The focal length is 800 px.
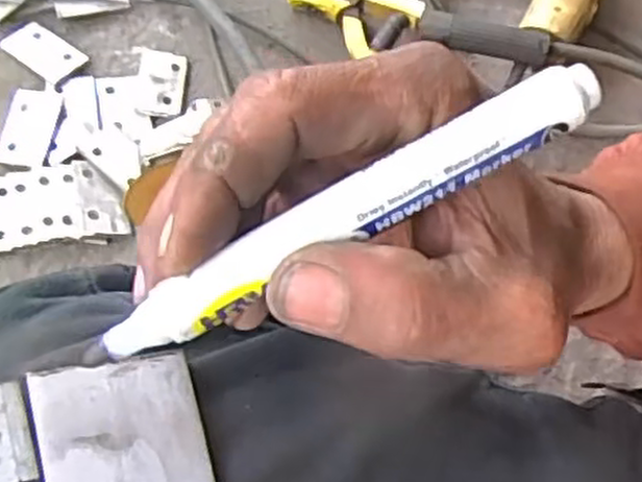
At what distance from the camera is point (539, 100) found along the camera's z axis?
7.28 inches

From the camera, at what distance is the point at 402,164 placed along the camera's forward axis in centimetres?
18.4

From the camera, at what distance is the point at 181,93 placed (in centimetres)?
71.4

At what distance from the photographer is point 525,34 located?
0.75 metres

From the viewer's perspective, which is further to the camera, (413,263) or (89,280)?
(89,280)

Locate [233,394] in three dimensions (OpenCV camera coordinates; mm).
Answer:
(-24, 43, 228)

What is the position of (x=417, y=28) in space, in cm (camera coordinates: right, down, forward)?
(9.2, -20.3, 77.0)

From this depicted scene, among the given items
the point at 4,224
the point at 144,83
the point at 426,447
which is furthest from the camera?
the point at 144,83

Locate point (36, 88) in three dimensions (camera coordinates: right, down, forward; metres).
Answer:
(-0.241, -0.129, 0.695)

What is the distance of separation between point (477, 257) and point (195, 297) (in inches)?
2.55

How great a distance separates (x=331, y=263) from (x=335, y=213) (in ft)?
0.04

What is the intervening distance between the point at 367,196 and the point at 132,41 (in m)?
0.61

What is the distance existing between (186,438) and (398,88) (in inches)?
4.12

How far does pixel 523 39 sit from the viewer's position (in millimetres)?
744

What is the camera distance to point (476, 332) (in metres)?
0.18

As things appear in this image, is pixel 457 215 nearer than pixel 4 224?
Yes

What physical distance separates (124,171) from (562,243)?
507 mm

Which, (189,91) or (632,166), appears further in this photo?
(189,91)

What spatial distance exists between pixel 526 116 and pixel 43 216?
1.705 ft

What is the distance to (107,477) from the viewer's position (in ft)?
0.65

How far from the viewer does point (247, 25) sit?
2.490 feet

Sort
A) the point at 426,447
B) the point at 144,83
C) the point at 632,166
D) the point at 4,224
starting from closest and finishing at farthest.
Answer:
the point at 426,447, the point at 632,166, the point at 4,224, the point at 144,83

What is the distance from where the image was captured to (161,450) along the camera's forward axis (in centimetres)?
20.7
